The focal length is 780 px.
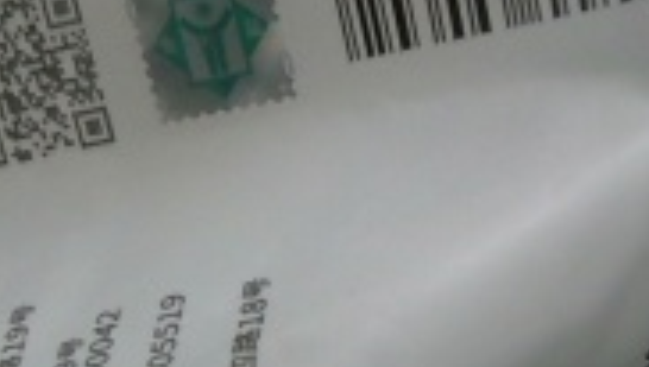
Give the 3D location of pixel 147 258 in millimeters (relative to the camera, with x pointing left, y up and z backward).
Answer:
(14, -6, -65)

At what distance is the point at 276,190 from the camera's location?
0.065 meters

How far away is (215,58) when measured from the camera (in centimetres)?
6.6

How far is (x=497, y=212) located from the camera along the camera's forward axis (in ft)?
0.196

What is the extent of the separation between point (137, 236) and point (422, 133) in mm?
24

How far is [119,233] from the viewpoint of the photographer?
6.6 centimetres

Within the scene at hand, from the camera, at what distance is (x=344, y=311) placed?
0.061 meters

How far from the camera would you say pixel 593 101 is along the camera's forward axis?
0.198 feet

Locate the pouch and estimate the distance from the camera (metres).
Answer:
[301, 172], 0.065 metres

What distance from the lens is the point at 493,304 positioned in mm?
59

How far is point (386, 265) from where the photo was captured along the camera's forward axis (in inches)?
2.40

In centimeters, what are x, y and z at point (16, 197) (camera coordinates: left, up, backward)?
(2.4, -0.1, -6.8)

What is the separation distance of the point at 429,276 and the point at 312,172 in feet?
0.042

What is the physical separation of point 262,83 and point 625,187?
30 mm
